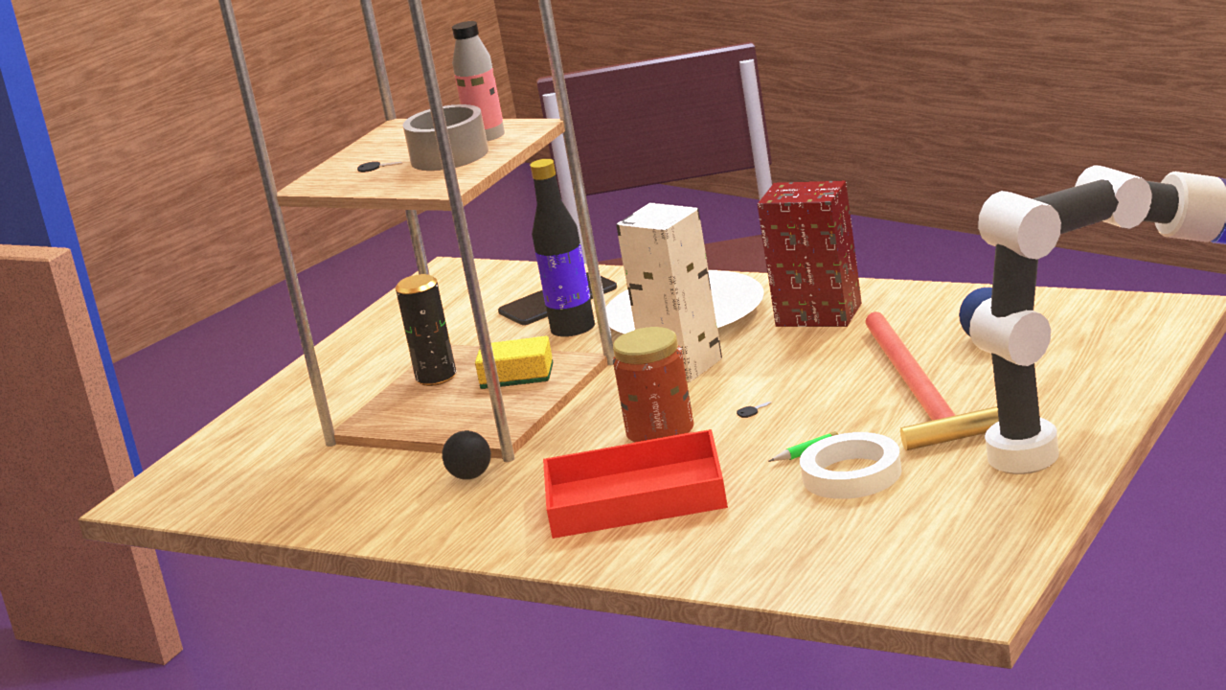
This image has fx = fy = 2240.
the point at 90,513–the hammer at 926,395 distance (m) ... 1.00
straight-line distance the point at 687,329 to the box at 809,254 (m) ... 0.19
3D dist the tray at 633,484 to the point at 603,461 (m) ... 0.05
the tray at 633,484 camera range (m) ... 2.50
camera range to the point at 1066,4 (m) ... 5.00
